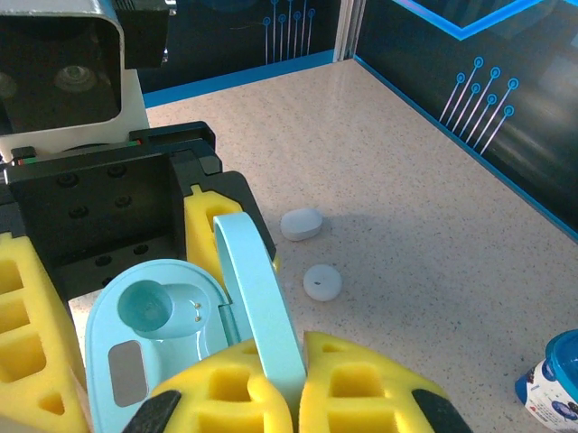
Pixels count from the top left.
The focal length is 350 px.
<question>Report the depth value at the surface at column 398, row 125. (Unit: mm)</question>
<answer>Roughly 683 mm.</answer>
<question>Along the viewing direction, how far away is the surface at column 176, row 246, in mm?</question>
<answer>About 169 mm.</answer>
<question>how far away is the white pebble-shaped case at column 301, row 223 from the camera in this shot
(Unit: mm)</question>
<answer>Estimated at 495 mm.</answer>
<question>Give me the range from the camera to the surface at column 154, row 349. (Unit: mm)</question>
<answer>It's 98 mm away.</answer>
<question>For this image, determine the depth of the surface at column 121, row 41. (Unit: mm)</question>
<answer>Estimated at 93 mm.</answer>
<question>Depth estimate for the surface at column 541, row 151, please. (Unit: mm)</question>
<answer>564 mm, roughly.</answer>
